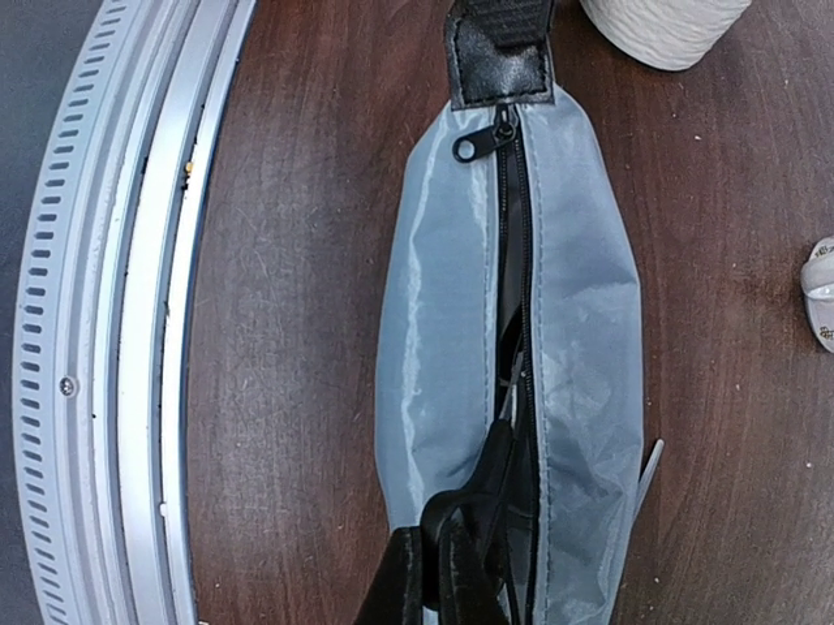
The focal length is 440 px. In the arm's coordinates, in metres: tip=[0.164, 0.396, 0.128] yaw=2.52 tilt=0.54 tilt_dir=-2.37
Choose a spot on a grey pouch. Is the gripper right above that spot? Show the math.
Grey pouch: pixel (511, 361)
Going straight down, the gripper lands at: (430, 545)
Offset right in the picture ≈ 0.029 m
Offset up in the picture ≈ 0.043 m
Picture right, in the arm's axes = (cos(yaw), sin(yaw)) = (cos(2.52), sin(2.52)) = (-0.813, 0.582)
Picture up, in the arm's axes = (-sin(yaw), cos(yaw)) = (-0.582, -0.813)
Move = offset right × picture right + offset up × picture up = 0.029 × (-0.813, 0.582) + 0.043 × (-0.582, -0.813) = (-0.049, -0.018) m
Target = tip + move = (0.164, 0.396) + (-0.049, -0.018) = (0.115, 0.378) m
Distance to move = √((-0.049)² + (-0.018)²) = 0.052 m
Lined up (within 0.02 m)? 0.052 ≥ 0.02, so no
